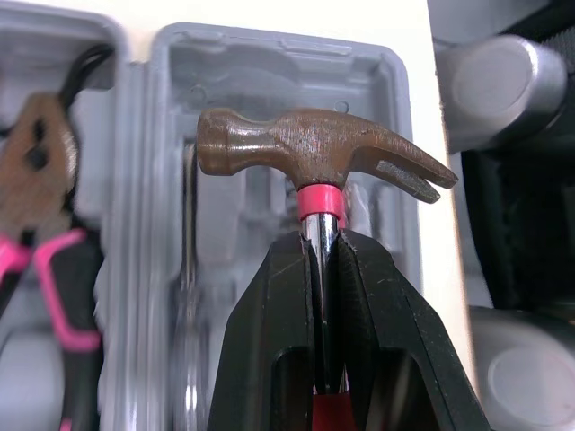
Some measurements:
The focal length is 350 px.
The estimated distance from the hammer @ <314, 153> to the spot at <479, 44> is 280 mm.
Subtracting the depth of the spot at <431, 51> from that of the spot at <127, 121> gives -60 mm.
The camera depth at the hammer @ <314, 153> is 99 mm.
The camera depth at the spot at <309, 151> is 99 mm.
